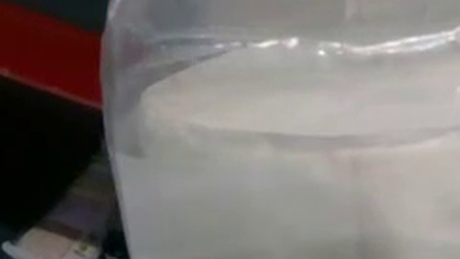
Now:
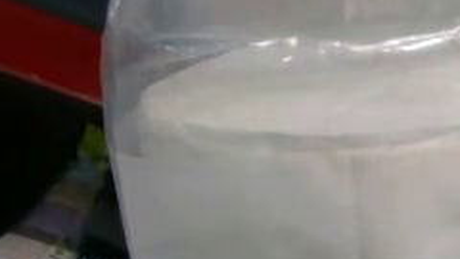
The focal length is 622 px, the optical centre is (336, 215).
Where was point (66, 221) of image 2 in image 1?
[90, 216]
